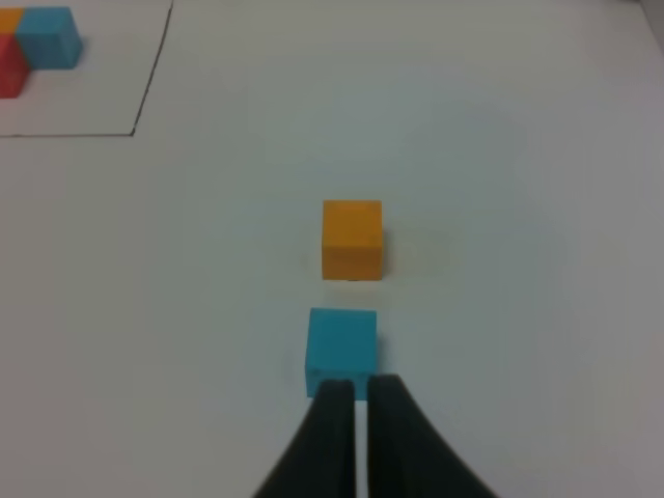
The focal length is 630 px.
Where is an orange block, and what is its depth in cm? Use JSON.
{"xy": [351, 222], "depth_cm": 42.6}
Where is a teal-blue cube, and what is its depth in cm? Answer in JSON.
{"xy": [342, 342], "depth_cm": 37.1}
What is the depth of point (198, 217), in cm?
47.8
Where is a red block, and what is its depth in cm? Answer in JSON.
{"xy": [15, 70], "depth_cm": 55.6}
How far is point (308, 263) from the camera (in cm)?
45.2
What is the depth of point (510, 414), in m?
0.382
